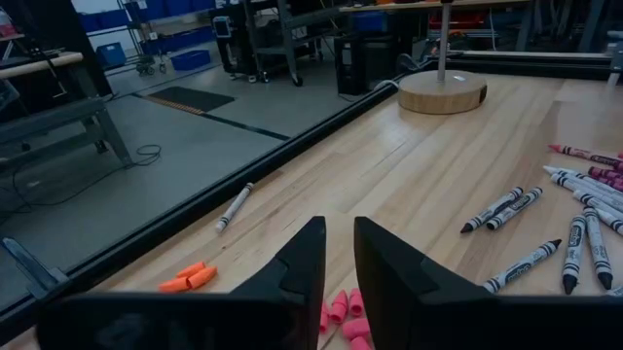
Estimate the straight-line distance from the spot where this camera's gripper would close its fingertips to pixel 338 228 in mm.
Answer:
199

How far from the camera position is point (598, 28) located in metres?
2.195

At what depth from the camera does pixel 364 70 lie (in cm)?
302.7

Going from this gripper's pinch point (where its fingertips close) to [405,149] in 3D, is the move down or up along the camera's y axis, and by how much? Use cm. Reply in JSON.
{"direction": "up", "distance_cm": 5.8}

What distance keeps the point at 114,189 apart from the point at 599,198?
2.426 metres

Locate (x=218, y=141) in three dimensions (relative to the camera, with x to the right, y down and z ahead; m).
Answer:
(-0.783, -0.301, 2.594)

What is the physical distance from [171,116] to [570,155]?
136.90 inches

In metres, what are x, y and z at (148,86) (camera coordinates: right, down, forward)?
(-2.383, -1.328, 4.514)

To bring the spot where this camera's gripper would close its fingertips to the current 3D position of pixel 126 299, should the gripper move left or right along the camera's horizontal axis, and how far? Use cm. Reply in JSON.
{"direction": "left", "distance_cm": 3.1}

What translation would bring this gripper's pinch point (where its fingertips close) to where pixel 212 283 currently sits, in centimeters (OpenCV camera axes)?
(-9.6, 7.1, 15.7)

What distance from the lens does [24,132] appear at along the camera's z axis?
6.143ft

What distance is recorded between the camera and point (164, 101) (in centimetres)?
382.1

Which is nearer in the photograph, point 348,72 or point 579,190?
point 579,190

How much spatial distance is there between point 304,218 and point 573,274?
0.223 m

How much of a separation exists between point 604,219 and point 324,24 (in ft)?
13.231

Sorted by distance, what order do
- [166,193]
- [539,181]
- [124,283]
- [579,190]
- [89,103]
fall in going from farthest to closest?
[89,103], [166,193], [539,181], [579,190], [124,283]

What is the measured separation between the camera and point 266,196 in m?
0.367

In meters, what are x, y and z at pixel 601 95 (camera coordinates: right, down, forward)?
(0.441, -0.126, 0.479)

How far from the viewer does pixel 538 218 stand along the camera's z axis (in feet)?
0.929

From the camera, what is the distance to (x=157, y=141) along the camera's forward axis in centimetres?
274.7

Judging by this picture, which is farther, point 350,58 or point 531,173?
point 350,58

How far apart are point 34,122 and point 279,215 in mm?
2321

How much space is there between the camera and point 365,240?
90mm

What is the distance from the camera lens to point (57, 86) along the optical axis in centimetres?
204.4

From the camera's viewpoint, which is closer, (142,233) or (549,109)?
(142,233)

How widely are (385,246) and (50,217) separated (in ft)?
7.969

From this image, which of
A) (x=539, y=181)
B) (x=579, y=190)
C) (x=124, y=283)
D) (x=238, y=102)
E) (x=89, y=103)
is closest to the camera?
(x=124, y=283)
